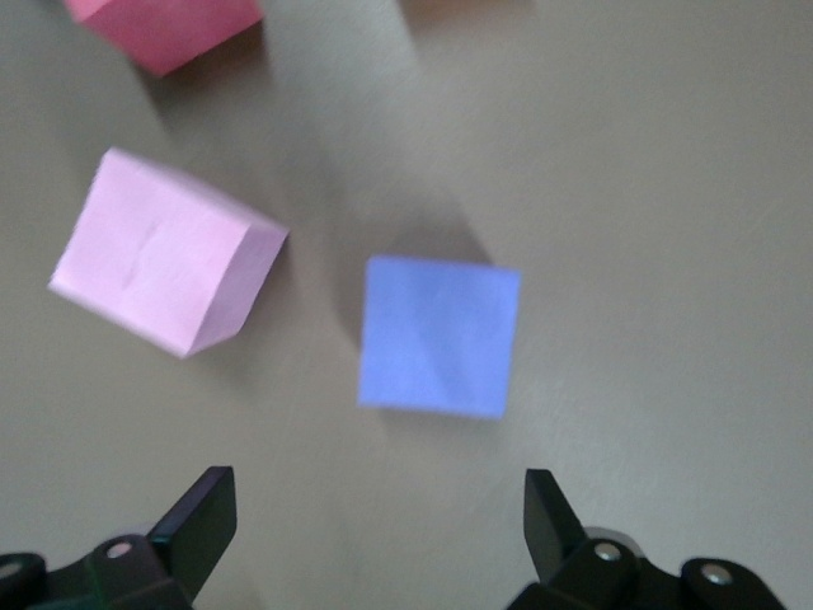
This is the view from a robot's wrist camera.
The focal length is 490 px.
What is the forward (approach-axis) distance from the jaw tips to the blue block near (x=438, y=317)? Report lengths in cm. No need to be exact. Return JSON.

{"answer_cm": 3}

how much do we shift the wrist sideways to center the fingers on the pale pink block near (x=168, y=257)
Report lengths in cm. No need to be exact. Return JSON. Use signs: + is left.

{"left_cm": 9}

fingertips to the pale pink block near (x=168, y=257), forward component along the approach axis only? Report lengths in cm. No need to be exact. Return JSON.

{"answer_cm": 4}

